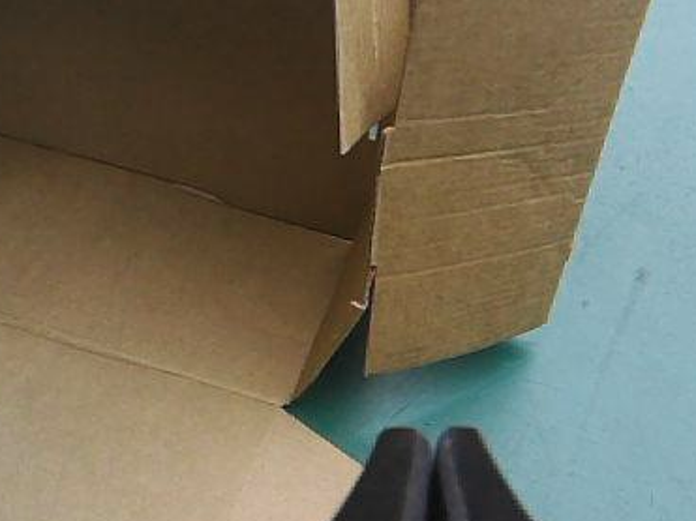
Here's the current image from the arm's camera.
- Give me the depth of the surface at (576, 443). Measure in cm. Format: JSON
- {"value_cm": 41.1}
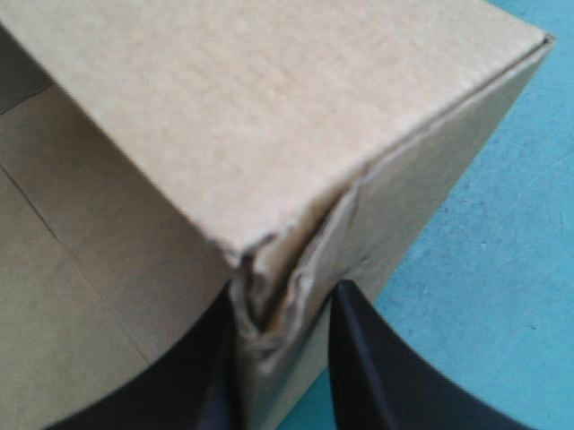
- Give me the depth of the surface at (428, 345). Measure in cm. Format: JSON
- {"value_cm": 24.2}
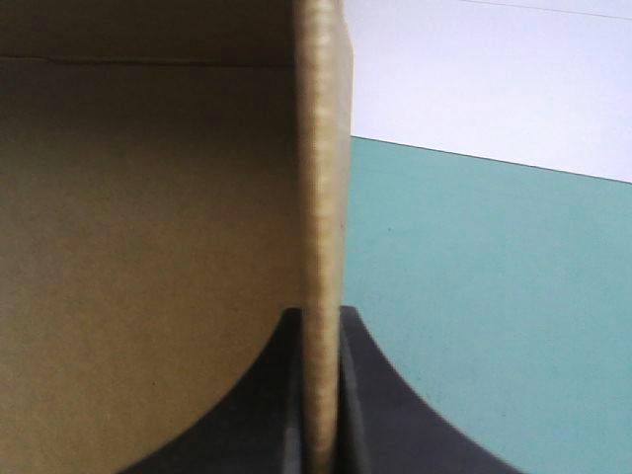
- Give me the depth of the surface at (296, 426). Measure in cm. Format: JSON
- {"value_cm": 7.2}
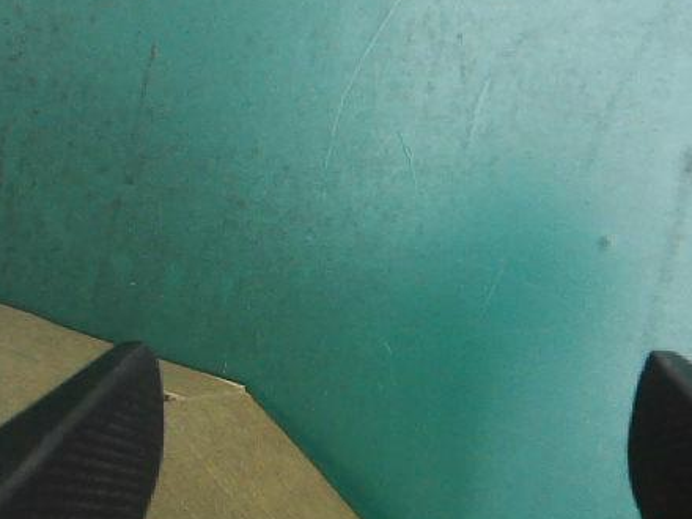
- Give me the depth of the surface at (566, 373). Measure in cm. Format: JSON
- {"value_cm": 26.6}
